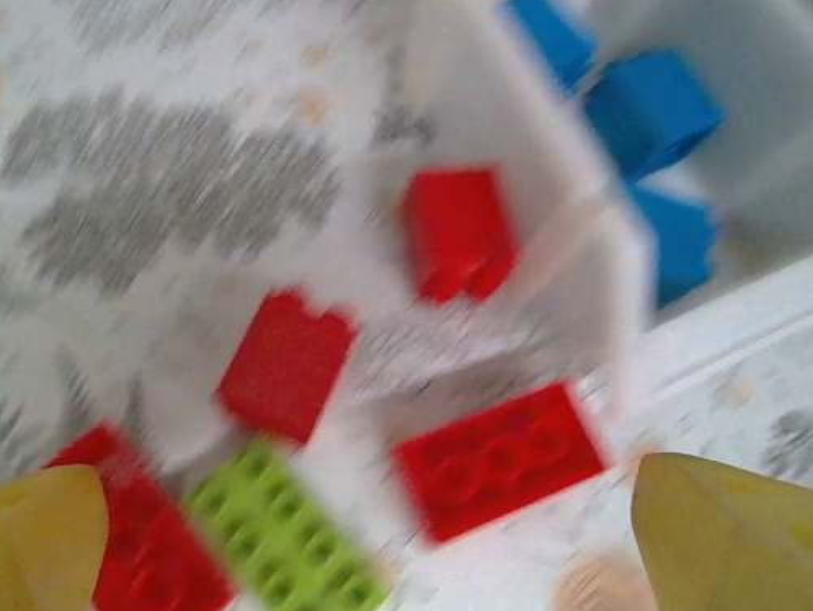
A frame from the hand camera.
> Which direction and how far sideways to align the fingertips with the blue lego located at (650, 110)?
0.112 m to the right
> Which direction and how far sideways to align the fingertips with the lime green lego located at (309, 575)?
0.016 m to the left
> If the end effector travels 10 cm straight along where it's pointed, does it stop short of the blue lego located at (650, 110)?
yes
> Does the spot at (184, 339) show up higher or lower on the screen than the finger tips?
higher
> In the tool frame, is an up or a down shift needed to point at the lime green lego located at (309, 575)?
down
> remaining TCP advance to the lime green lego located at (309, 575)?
approximately 0.059 m
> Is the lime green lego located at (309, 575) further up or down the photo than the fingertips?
down
